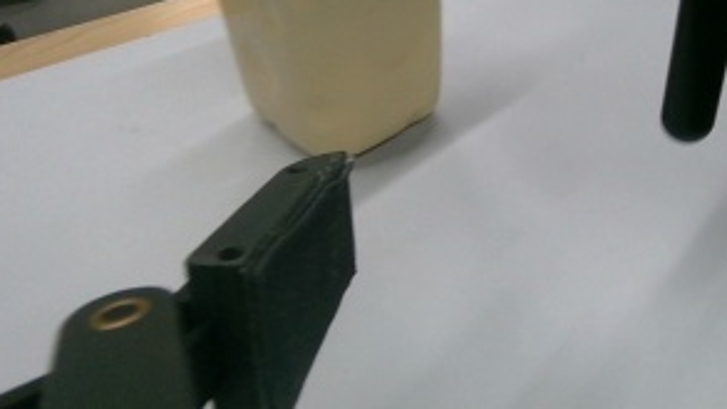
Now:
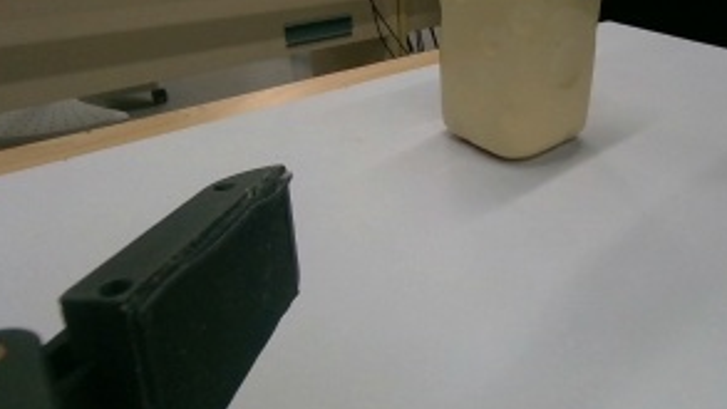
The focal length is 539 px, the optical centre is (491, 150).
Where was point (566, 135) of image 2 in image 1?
[411, 117]
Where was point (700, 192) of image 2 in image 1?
[569, 203]
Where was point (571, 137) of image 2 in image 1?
[421, 117]
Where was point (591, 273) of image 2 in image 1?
[388, 366]
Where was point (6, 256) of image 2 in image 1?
out of view
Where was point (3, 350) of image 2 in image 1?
on the gripper
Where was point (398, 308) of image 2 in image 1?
out of view
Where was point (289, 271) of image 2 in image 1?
on the gripper
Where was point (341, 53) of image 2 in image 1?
out of view
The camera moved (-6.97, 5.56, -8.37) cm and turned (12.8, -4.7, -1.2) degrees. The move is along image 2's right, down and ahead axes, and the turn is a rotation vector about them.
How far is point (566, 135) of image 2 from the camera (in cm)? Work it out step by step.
Match in image 1: (411, 117)
Lens distortion: small
With the camera's turn undone = (411, 117) rotated by (-12.8, 4.7, 1.2) degrees = (455, 237)
Disparity in x = 455 - 566 = -111 px
Pixels from centre = 455 - 491 = -36 px
Depth = (focal length * move right - pixels from centre * move ahead) / disparity = (539 * (-6.97) - (-36) * (-8.37)) / (-111) = (-3756.83 - 301.32) / (-111) = -4058.15 / (-111) = 36.6 cm
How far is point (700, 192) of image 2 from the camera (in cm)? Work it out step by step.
Match in image 1: (569, 203)
Lens distortion: small
With the camera's turn undone = (569, 203) rotated by (-12.8, 4.7, 1.2) degrees = (618, 334)
Disparity in y = 334 - 192 = 142 px
Pixels from centre = 334 - 150 = 184 px
Depth = (focal length * move down - pixels from centre * move ahead) / disparity = (539 * 5.56 - 184 * (-8.37)) / 142 = (2996.84 - (-1540.08)) / 142 = 4536.92 / 142 = 32.0 cm
